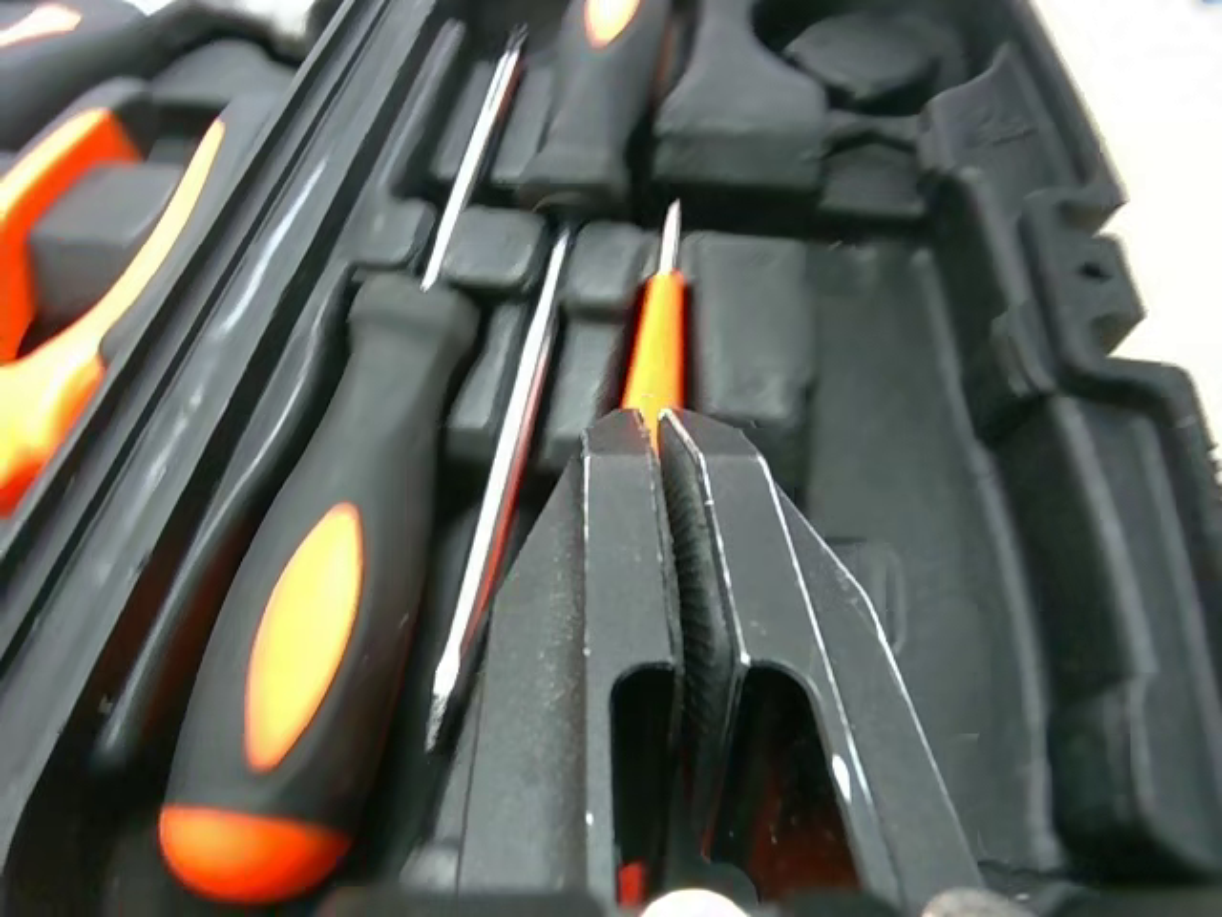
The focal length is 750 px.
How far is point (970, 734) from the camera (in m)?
0.10
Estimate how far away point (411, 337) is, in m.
0.13
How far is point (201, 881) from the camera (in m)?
0.09
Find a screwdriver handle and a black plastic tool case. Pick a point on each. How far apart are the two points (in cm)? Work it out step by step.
Screwdriver handle: at (608, 52), depth ≈ 16.3 cm
Black plastic tool case: at (913, 306), depth ≈ 15.3 cm
Gap across the image ≈ 8.5 cm
Depth gap = 16.3 - 15.3 = 1.0 cm
Distance = sqrt(gap across the image^2 + depth gap^2) = sqrt(8.5^2 + 1.0^2) = 8.6 cm
